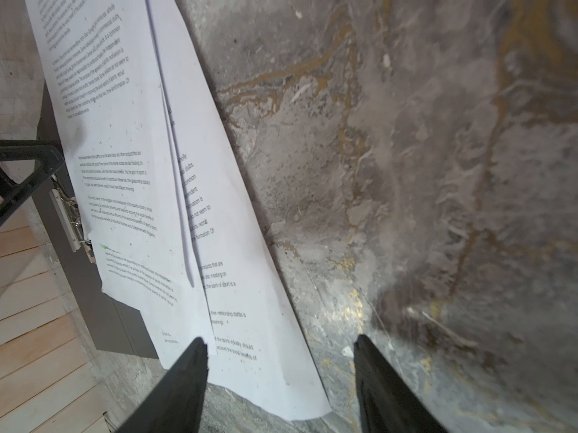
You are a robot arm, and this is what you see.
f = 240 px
(1) what is distance of the surface at (511, 104) to the camera
(Unit: cm)
Solution: About 6.5 cm.
(2) depth from camera for the surface at (552, 277)
(Unit: cm)
Solution: The depth is 7.0 cm.
(3) Estimate the distance that separates the surface at (111, 231) and the surface at (515, 237). (Unit: cm)
Solution: Approximately 29.2 cm.
(4) I want the one farther from the camera, the surface at (14, 39) or the surface at (155, 156).
Solution: Looks like the surface at (14, 39).
(5) Let me know the depth of the surface at (515, 237). (Unit: cm)
Solution: The surface at (515, 237) sits about 7.2 cm away.
(6) Which of the surface at (299, 351) and the surface at (111, 231) is at the greater distance from the camera?
Solution: The surface at (111, 231) is the farther one.
